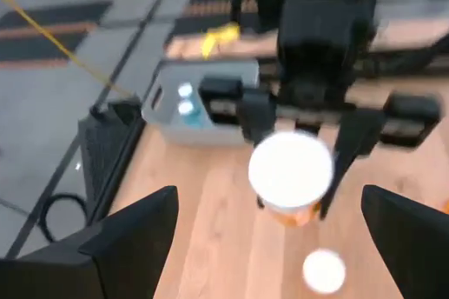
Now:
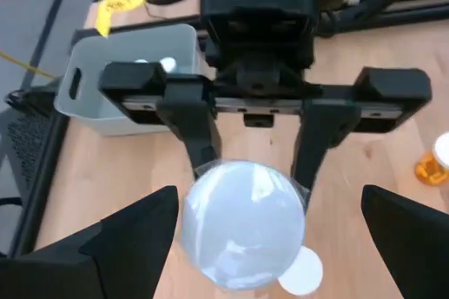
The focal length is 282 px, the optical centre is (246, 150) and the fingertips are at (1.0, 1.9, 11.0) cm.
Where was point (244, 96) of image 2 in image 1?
[298, 105]
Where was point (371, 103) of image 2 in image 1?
[394, 119]
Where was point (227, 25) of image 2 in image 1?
[292, 53]
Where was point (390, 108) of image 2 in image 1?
[409, 124]
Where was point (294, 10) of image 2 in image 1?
[339, 43]
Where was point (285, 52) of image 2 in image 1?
[330, 76]
